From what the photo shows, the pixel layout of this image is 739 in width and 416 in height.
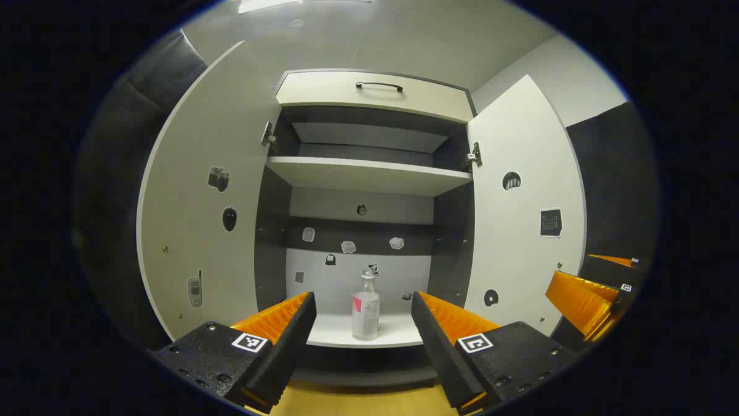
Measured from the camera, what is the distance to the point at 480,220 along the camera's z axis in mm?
372

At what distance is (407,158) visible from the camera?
2.145 feet

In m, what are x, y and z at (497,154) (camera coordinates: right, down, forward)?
(0.259, -0.122, 0.323)

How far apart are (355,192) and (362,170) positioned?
0.666 feet

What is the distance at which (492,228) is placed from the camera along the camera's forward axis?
0.33m

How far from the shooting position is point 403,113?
416 millimetres

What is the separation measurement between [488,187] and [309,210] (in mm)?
507

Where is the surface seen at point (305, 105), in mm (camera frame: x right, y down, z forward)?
(-148, -272, 386)

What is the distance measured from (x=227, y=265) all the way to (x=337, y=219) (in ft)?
1.30

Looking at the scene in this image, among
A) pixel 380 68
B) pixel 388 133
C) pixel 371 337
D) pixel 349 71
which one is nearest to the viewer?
pixel 371 337

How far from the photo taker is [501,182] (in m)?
0.31

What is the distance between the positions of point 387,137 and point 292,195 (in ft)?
1.21

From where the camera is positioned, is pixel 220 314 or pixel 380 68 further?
pixel 380 68

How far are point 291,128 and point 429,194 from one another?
18.94 inches

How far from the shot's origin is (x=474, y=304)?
0.32 meters

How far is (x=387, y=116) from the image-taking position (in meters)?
0.43

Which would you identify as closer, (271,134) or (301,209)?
(271,134)

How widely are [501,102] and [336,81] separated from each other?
384mm

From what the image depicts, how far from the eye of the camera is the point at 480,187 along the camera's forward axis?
382mm

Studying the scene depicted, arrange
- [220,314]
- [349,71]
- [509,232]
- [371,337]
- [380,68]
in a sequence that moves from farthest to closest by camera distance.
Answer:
[380,68] → [349,71] → [371,337] → [509,232] → [220,314]

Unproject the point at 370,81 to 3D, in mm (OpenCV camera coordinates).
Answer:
(5, -355, 395)

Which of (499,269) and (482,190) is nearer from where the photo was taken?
(499,269)

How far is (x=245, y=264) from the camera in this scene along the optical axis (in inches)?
11.59
